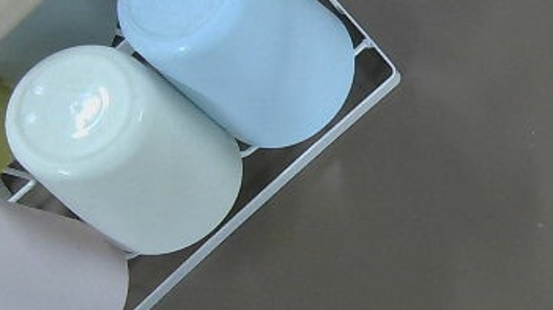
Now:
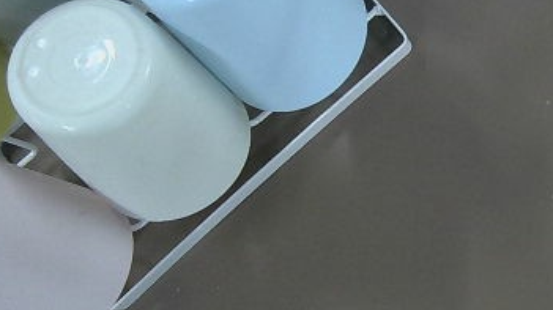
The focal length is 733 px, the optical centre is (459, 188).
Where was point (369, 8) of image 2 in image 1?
[357, 43]
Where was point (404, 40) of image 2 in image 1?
[393, 71]
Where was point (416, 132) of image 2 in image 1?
[405, 162]
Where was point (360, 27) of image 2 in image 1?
[347, 64]
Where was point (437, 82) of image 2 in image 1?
[425, 112]
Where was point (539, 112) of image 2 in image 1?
[525, 142]
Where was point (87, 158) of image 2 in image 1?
[83, 199]
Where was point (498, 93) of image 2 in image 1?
[485, 123]
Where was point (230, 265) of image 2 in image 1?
[225, 291]
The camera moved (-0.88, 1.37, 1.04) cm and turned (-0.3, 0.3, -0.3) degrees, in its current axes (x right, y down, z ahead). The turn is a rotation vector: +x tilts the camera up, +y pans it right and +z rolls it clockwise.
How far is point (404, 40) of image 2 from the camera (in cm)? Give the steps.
In image 1: (393, 71)
Lens distortion: small
With the camera's turn undone = (393, 71) rotated by (0.3, -0.3, 0.3) degrees = (390, 67)
Disparity in y = 67 - 40 = 27 px
Pixels from centre = 67 - 188 = -121 px
Depth = (focal length × move down - pixels from centre × move ahead) / disparity = (733 × 1.37 - (-121) × 1.04) / 27 = (1004.21 - (-125.84)) / 27 = 1130.05 / 27 = 41.9 cm
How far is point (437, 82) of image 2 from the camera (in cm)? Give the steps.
In image 1: (425, 112)
Lens distortion: small
With the camera's turn undone = (425, 112) rotated by (0.3, -0.3, 0.3) degrees = (422, 108)
Disparity in y = 108 - 82 = 26 px
Pixels from centre = 108 - 188 = -80 px
Depth = (focal length × move down - pixels from centre × move ahead) / disparity = (733 × 1.37 - (-80) × 1.04) / 26 = (1004.21 - (-83.2)) / 26 = 1087.41 / 26 = 41.8 cm
